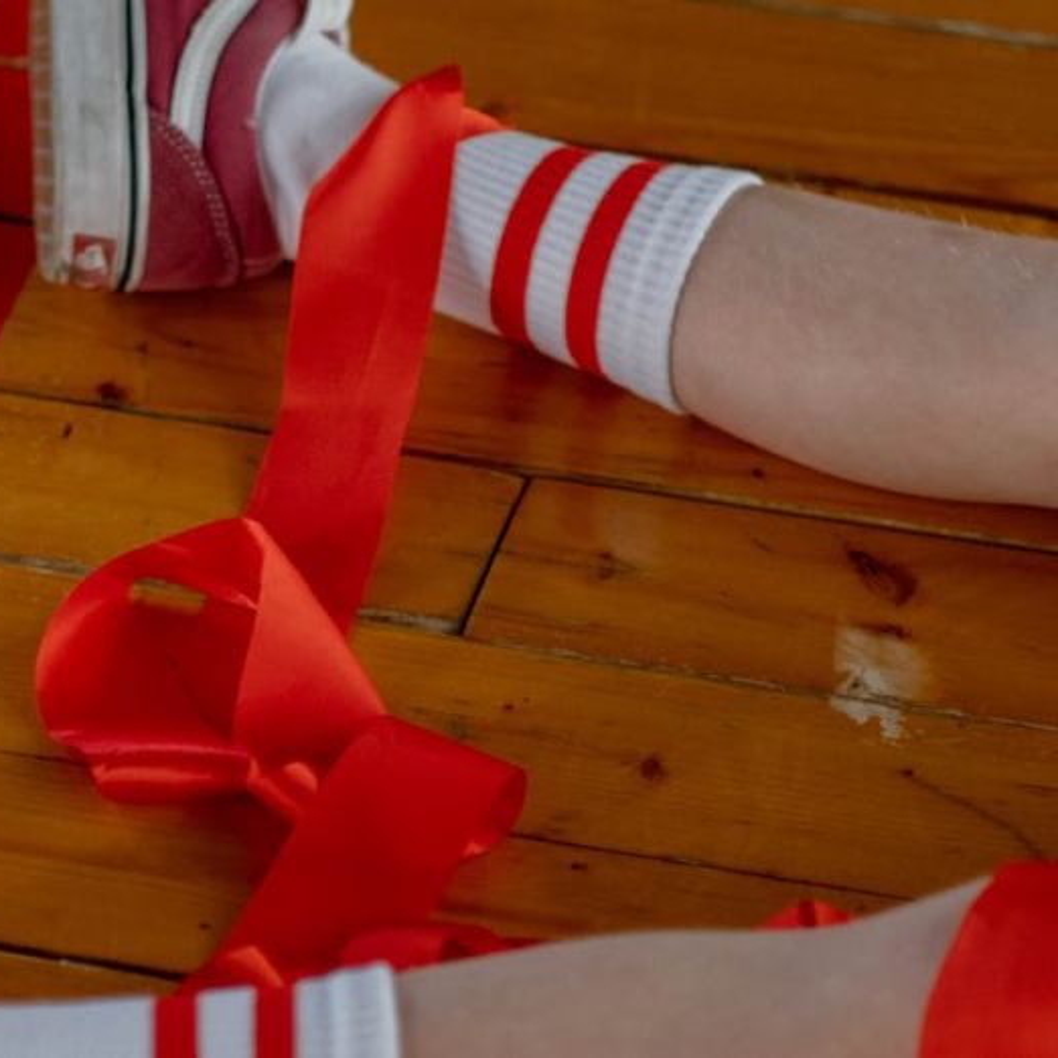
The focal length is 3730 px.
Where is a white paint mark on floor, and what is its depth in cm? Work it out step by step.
Position in the image: (876, 677)
Edge pixels: (860, 627), (896, 740)
Size in the image = sqrt((896 - 860)**2 + (740 - 627)**2) = 119 px
Physical size ~ 4.5 cm
Depth = focal length * physical size / size in the image = 3730 * 4.5 / 119 = 141.1 cm
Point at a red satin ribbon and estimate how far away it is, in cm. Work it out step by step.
Position in the image: (296, 607)
Edge pixels: (256, 979), (410, 88)
Size in the image = sqrt((410 - 256)**2 + (979 - 88)**2) = 904 px
Physical size ~ 33.8 cm
Depth = focal length * physical size / size in the image = 3730 * 33.8 / 904 = 139.5 cm
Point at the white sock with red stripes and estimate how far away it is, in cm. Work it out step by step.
Position in the image: (517, 223)
Edge pixels: (262, 98), (675, 296)
Size in the image = sqrt((675 - 262)**2 + (296 - 98)**2) = 458 px
Physical size ~ 18.2 cm
Depth = focal length * physical size / size in the image = 3730 * 18.2 / 458 = 148.2 cm
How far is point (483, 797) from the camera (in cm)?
132.9
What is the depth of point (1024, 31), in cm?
169.8
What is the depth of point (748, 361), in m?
1.426
